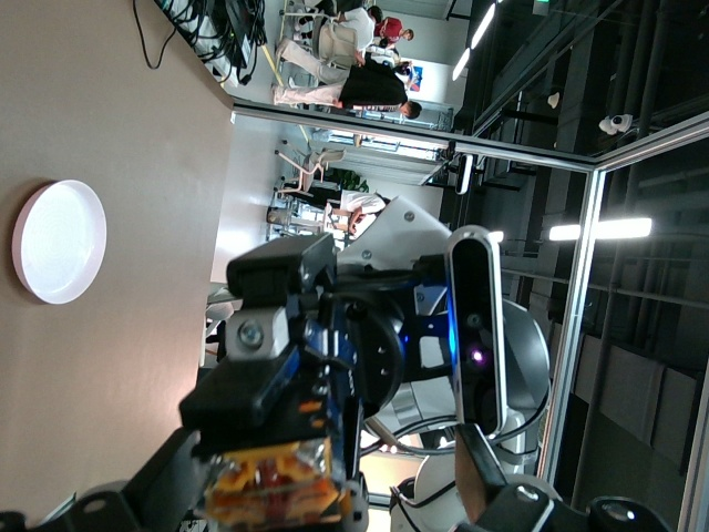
Estimate the camera's range to the point at x=21, y=384. [cm]
=> roughly 61.6 centimeters
Roughly how far is the point at x=14, y=328 from the point at x=21, y=384 in the actual scene? [cm]
=> roughly 8.9 centimeters
Estimate the depth separation of the point at x=14, y=328 relative to the point at x=286, y=317. [cm]
=> roughly 43.9 centimeters
Which of these two is further from the camera: the point at x=265, y=320, the point at x=438, y=345?
=> the point at x=438, y=345
Can you tell me which is farther away, the point at x=36, y=283 or the point at x=456, y=358?
=> the point at x=36, y=283
Give me the direct distance from the point at x=438, y=345 to the point at x=265, y=320. [cm]
=> roughly 11.1 centimeters
Give an estimate of the distance between the point at x=456, y=358 and the point at x=36, y=283. [cm]
=> roughly 64.2 centimeters
